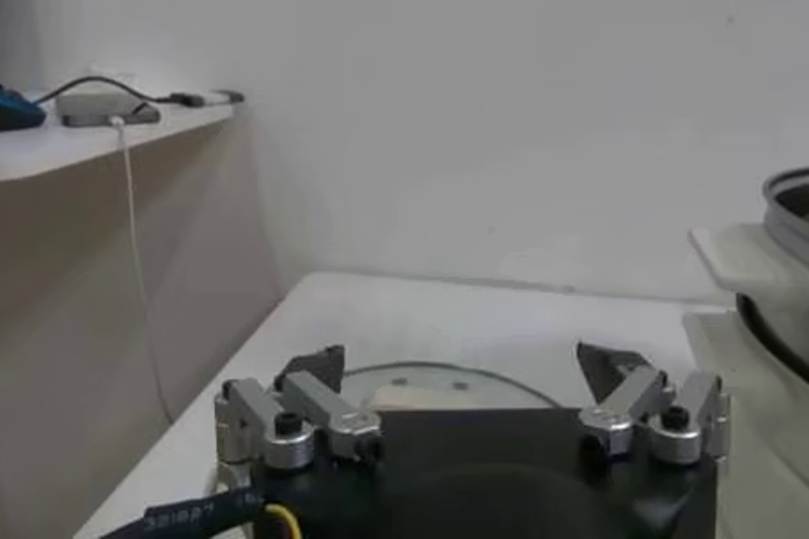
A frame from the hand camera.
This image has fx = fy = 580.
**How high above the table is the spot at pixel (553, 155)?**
approx. 16.5 centimeters

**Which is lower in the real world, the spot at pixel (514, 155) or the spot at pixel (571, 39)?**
the spot at pixel (514, 155)

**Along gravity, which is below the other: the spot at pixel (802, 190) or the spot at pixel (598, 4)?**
the spot at pixel (802, 190)

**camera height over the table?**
approx. 30.7 centimeters

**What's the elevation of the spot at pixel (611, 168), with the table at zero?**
approx. 15.3 centimeters

